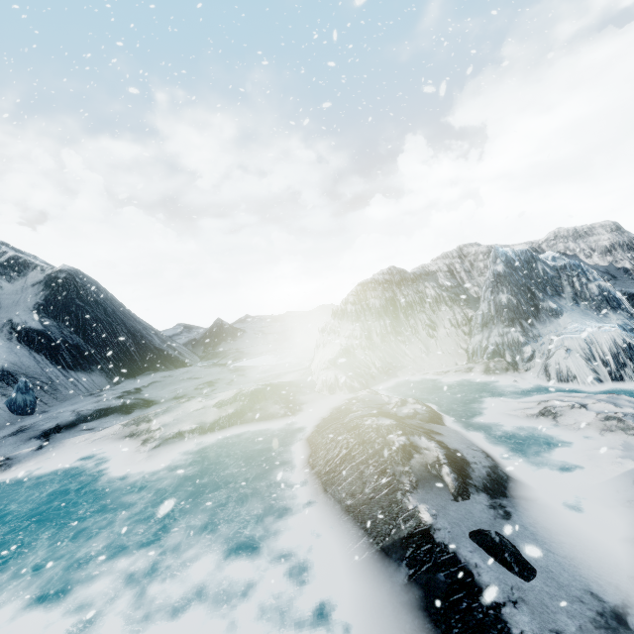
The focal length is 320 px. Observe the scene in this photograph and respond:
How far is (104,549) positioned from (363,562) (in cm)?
533

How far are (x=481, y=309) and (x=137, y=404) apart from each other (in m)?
17.9

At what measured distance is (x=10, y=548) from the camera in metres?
7.03

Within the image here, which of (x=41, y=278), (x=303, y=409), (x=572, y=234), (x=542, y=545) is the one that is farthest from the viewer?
(x=41, y=278)

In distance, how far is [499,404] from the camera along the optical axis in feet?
31.1

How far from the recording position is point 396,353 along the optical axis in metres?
15.7

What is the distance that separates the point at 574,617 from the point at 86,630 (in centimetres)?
642

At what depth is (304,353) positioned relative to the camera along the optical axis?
84.5 feet

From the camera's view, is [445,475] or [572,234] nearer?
[445,475]

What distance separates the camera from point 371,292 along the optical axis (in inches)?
707

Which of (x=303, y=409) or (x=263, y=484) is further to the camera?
(x=303, y=409)

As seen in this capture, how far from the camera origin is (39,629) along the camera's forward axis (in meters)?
4.82

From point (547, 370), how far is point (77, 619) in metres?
13.1

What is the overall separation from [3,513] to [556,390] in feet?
54.2

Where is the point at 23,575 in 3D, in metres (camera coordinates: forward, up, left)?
(6.10, -4.96, 5.65)

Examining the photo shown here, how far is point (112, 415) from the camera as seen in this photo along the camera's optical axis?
1490cm

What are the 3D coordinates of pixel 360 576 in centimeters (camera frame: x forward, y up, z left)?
(459, -375, -62)

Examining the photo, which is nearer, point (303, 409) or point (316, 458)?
point (316, 458)

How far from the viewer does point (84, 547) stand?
657 cm

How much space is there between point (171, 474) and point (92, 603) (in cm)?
388

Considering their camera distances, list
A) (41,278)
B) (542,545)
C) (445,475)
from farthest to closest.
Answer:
(41,278)
(445,475)
(542,545)

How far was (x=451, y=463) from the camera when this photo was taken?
20.1ft

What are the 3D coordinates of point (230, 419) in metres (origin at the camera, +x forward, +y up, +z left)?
(11.77, -3.81, 3.22)
